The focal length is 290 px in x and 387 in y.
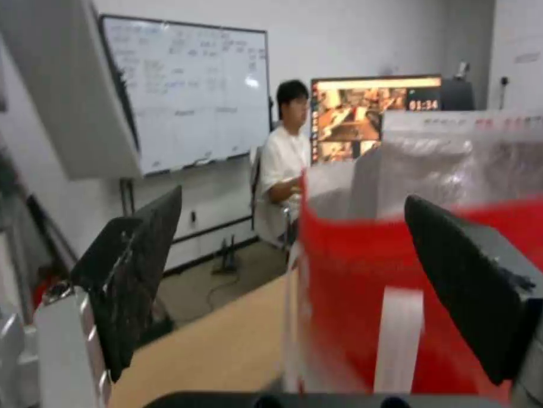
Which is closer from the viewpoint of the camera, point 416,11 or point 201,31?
point 201,31

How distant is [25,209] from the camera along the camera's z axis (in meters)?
2.067

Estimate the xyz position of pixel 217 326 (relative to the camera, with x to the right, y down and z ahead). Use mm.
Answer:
(-120, 201, 632)

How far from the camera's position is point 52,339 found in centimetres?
6.5

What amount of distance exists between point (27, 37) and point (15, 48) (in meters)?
0.091

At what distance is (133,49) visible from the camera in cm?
224.1

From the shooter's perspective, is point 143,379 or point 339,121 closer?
point 143,379

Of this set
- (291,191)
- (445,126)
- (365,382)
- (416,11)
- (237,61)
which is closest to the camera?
(365,382)

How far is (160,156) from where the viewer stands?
2482mm

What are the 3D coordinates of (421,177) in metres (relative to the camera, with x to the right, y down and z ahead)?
(0.232, -0.031, 0.444)

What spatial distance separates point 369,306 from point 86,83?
1441 millimetres

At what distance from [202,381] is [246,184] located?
9.170 feet

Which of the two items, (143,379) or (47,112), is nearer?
(143,379)

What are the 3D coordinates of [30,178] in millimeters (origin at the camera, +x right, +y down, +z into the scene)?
(-1768, -141, 2068)

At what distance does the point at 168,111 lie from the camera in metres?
2.482

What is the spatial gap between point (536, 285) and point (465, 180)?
40.3 cm

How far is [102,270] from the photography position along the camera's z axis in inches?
3.13

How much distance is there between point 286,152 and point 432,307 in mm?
1932

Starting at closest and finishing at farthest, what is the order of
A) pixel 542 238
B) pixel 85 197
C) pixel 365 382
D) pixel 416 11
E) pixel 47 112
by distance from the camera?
pixel 542 238 < pixel 365 382 < pixel 47 112 < pixel 85 197 < pixel 416 11

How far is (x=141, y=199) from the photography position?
2525 mm

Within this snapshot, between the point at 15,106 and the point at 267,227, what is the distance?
1882 mm

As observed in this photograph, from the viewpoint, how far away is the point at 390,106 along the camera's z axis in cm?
136.6

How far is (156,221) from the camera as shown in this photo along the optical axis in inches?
4.14
